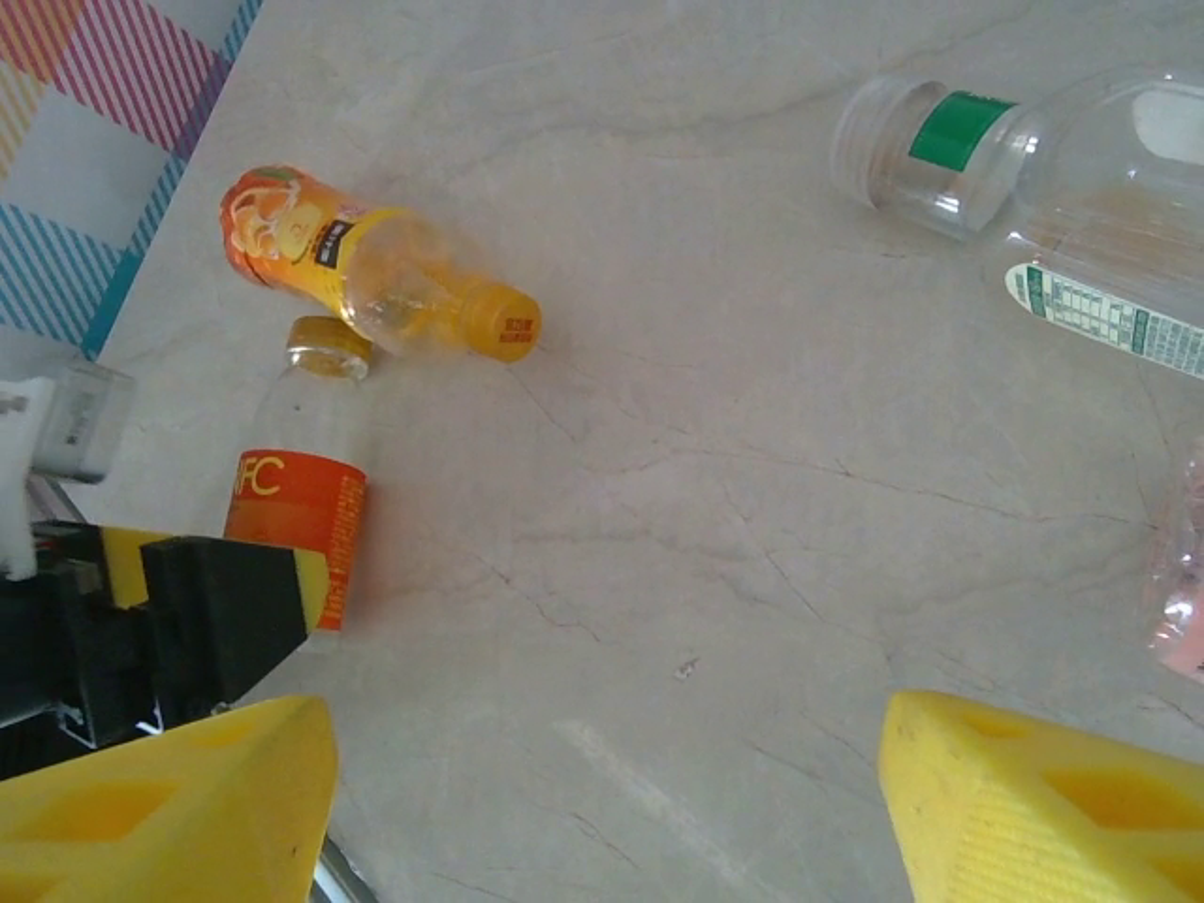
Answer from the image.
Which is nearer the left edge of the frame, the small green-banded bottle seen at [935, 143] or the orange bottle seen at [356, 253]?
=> the orange bottle
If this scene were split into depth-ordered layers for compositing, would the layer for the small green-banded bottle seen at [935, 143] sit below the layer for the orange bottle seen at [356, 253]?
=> no
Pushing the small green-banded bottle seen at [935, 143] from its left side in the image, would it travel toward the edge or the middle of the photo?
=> the edge
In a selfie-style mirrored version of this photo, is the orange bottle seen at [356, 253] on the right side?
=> yes
